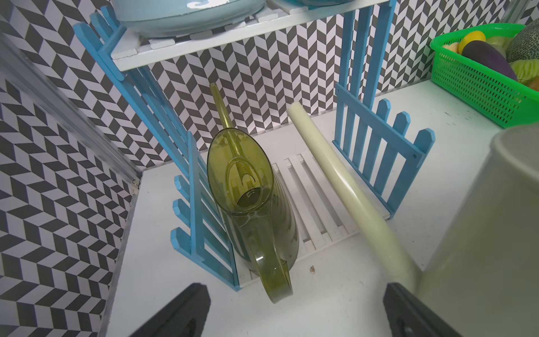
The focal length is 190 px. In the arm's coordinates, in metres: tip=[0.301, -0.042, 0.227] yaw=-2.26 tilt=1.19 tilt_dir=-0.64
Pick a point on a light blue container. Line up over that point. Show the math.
Light blue container: at (156, 18)
Spot straight below the gripper: (301, 327)
Gap right in the image ≈ -0.070 m
Gap up in the image ≈ 0.128 m
Image right, in the arm's axes = (cos(yaw), sin(yaw)) = (cos(-2.26), sin(-2.26)) = (-0.636, -0.772)
Image up, in the arm's axes = (-sin(yaw), cos(yaw)) = (0.772, -0.636)
Move = gap right × image right + gap up × image up = -0.070 × (-0.636, -0.772) + 0.128 × (0.772, -0.636) = (0.143, -0.027) m
Target = tip + move = (0.301, -0.042) + (0.143, -0.027) = (0.444, -0.069) m
Distance to move = √(0.143² + (-0.027)²) = 0.146 m
Lined up already (within 0.02 m)? 0.146 ≥ 0.02, so no
